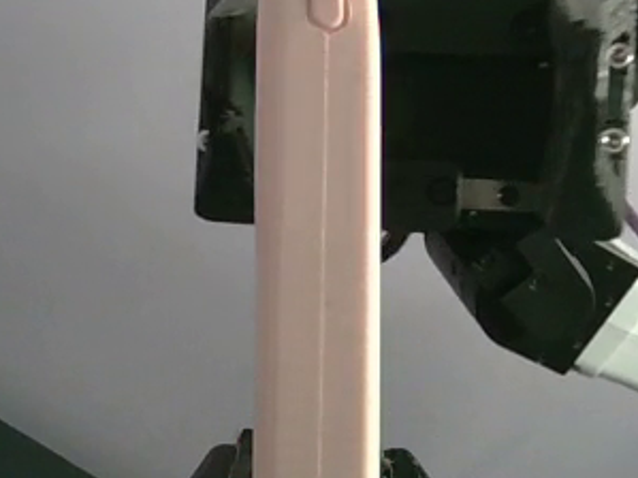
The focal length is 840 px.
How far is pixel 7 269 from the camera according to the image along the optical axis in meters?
0.77

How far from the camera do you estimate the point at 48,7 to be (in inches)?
27.64

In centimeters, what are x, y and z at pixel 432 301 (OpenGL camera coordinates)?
(10.1, -5.6, -75.8)

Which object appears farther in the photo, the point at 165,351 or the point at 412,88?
the point at 165,351

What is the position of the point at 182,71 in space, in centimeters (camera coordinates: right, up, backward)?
(-11.7, 14.4, -71.4)

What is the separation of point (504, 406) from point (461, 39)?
0.61m

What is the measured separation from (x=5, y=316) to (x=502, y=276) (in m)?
0.59

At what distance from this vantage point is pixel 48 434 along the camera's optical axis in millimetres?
813

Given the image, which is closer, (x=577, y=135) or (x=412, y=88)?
(x=577, y=135)

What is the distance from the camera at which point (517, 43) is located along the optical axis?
21.9 centimetres

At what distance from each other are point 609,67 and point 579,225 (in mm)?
39

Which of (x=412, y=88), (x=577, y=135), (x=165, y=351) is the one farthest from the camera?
(x=165, y=351)

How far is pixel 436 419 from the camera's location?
0.79m

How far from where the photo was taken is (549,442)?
79.4 cm

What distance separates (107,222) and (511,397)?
1.314 feet

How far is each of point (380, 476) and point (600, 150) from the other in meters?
0.12

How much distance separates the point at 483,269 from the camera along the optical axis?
1.048ft

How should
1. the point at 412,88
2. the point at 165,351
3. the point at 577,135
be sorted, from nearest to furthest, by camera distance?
the point at 577,135 < the point at 412,88 < the point at 165,351

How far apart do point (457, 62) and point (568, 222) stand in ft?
0.18

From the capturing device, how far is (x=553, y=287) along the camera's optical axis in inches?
12.66

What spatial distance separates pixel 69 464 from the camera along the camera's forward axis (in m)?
0.75

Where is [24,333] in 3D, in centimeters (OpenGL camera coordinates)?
(-27.5, -8.8, -78.6)
